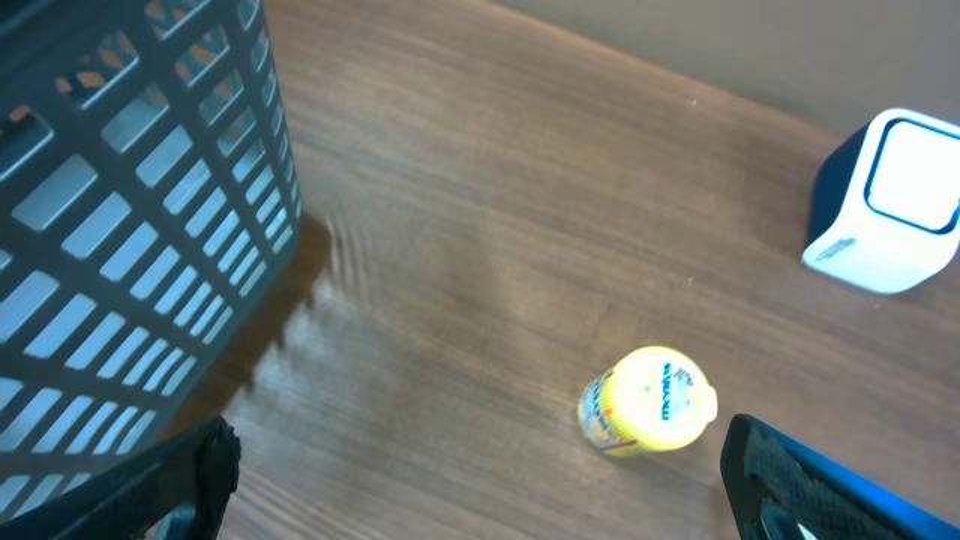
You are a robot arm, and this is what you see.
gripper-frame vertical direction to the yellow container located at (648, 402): down
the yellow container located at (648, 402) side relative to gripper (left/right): right
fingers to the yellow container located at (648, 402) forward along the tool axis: 137 mm
